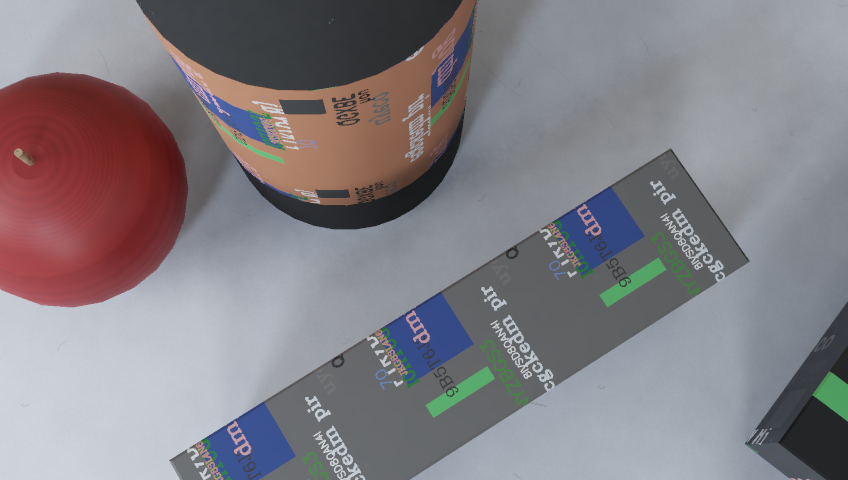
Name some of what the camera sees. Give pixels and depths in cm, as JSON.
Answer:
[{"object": "box", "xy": [485, 340], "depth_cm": 30.5}]

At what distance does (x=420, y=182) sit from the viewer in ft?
1.217

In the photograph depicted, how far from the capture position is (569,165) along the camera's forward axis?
1.326 ft

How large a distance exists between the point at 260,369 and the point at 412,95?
0.151m

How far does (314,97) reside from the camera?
252 millimetres

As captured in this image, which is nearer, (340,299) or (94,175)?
(94,175)

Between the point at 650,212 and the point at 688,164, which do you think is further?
the point at 688,164

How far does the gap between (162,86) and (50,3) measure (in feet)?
0.184

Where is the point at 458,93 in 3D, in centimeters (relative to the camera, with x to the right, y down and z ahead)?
(1.0, -4.4, 32.3)

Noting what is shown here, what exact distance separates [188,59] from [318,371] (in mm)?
98

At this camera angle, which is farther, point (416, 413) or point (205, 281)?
point (205, 281)

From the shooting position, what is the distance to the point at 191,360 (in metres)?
0.390

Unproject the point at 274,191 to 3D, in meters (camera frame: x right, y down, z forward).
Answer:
(-0.051, -0.016, 0.365)

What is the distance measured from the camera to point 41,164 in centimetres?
32.9

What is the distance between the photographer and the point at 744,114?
0.408 metres

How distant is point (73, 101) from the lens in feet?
1.112

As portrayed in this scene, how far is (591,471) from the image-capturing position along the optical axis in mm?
382

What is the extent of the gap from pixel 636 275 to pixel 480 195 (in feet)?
0.344
